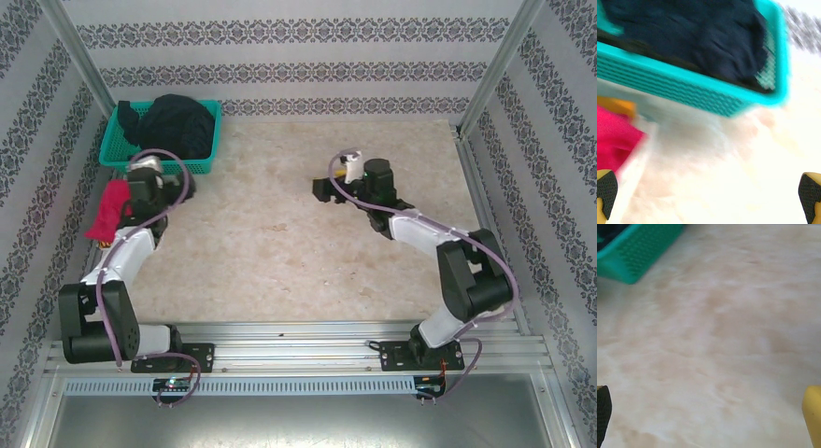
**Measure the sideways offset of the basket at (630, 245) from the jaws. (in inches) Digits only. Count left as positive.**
5.4

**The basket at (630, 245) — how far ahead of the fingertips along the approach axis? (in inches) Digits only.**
14.2

